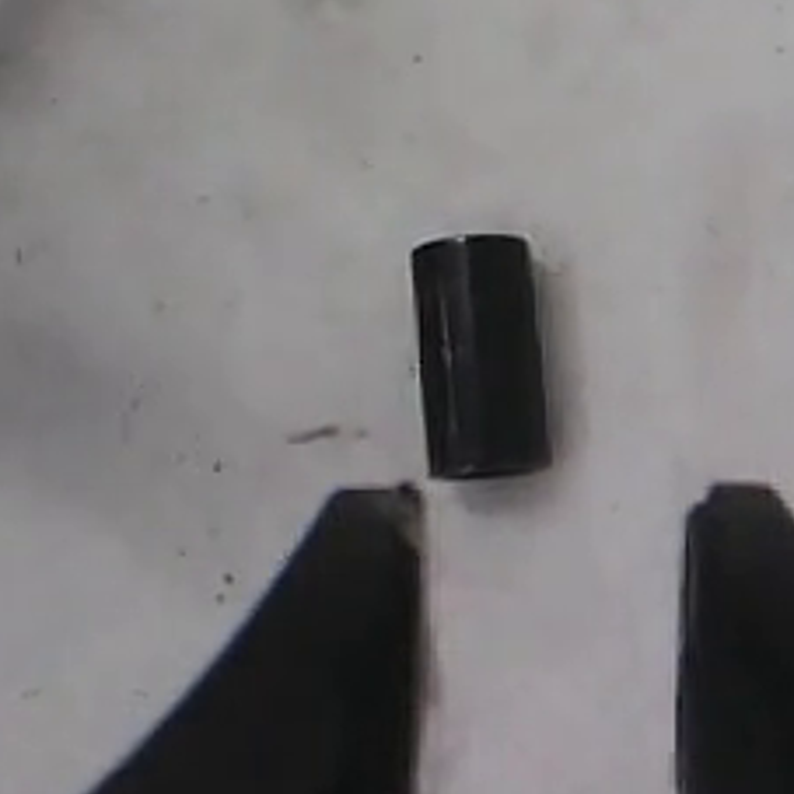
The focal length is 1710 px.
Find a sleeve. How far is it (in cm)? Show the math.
Position in the image: (477, 362)
Opposite edges: (471, 235), (491, 479)
Apparent span = √((491 − 471)² + (479 − 235)²) = 245 px
Real span ≈ 3.5 cm
Depth = focal length × real span ÷ apparent span = 1710 × 3.5 ÷ 245 = 24.4 cm
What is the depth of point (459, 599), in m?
0.253
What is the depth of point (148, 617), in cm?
26.1
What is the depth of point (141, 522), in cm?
26.5
